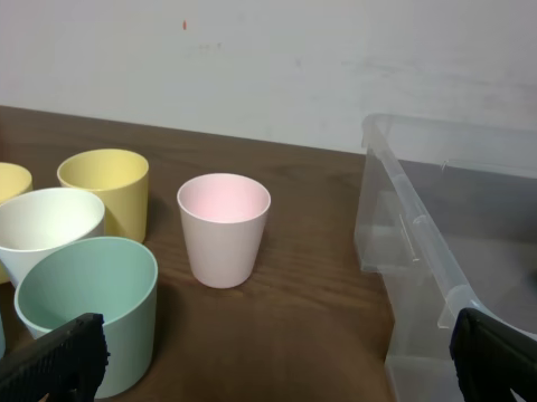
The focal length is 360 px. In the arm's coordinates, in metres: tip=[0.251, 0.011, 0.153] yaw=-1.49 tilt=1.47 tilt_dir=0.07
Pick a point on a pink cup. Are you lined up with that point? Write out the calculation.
Pink cup: pixel (223, 200)
Spot straight below the gripper: below the image
Gap right in the image: about -0.034 m
Gap up in the image: about 0.227 m
Image right, in the arm's axes = (cos(yaw), sin(yaw)) = (cos(-1.49), sin(-1.49)) = (0.081, -0.997)
Image up, in the arm's axes = (-sin(yaw), cos(yaw)) = (0.997, 0.081)
Move = gap right * image right + gap up * image up = -0.034 * (0.081, -0.997) + 0.227 * (0.997, 0.081) = (0.224, 0.052) m
New position = tip + move = (0.251, 0.011) + (0.224, 0.052) = (0.475, 0.063) m
Length of the move = sqrt(0.224^2 + 0.052^2) = 0.230 m
Lined up (within 0.02 m)? 0.230 >= 0.02, so no
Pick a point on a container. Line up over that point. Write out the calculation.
Container: pixel (464, 183)
Spot straight below the gripper: below the image
Gap right in the image: about 0.218 m
Gap up in the image: about 0.278 m
Image right, in the arm's axes = (cos(yaw), sin(yaw)) = (cos(-1.49), sin(-1.49)) = (0.081, -0.997)
Image up, in the arm's axes = (-sin(yaw), cos(yaw)) = (0.997, 0.081)
Move = gap right * image right + gap up * image up = 0.218 * (0.081, -0.997) + 0.278 * (0.997, 0.081) = (0.295, -0.195) m
New position = tip + move = (0.251, 0.011) + (0.295, -0.195) = (0.546, -0.184) m
Length of the move = sqrt(0.295^2 + (-0.195)^2) = 0.354 m
Lined up to begin with (within 0.02 m)? 0.354 >= 0.02, so no
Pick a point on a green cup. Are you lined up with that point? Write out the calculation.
Green cup: pixel (96, 277)
Spot straight below the gripper: below the image
Gap right in the image: about -0.109 m
Gap up in the image: about 0.124 m
Image right, in the arm's axes = (cos(yaw), sin(yaw)) = (cos(-1.49), sin(-1.49)) = (0.081, -0.997)
Image up, in the arm's axes = (-sin(yaw), cos(yaw)) = (0.997, 0.081)
Move = gap right * image right + gap up * image up = -0.109 * (0.081, -0.997) + 0.124 * (0.997, 0.081) = (0.115, 0.119) m
New position = tip + move = (0.251, 0.011) + (0.115, 0.119) = (0.366, 0.130) m
Length of the move = sqrt(0.115^2 + 0.119^2) = 0.165 m
Lined up (within 0.02 m)? 0.165 >= 0.02, so no
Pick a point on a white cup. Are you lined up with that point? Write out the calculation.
White cup: pixel (52, 217)
Spot straight below the gripper: below the image
Gap right in the image: about -0.165 m
Gap up in the image: about 0.177 m
Image right, in the arm's axes = (cos(yaw), sin(yaw)) = (cos(-1.49), sin(-1.49)) = (0.081, -0.997)
Image up, in the arm's axes = (-sin(yaw), cos(yaw)) = (0.997, 0.081)
Move = gap right * image right + gap up * image up = -0.165 * (0.081, -0.997) + 0.177 * (0.997, 0.081) = (0.163, 0.179) m
New position = tip + move = (0.251, 0.011) + (0.163, 0.179) = (0.414, 0.190) m
Length of the move = sqrt(0.163^2 + 0.179^2) = 0.242 m
Lined up (within 0.02 m)? 0.242 >= 0.02, so no
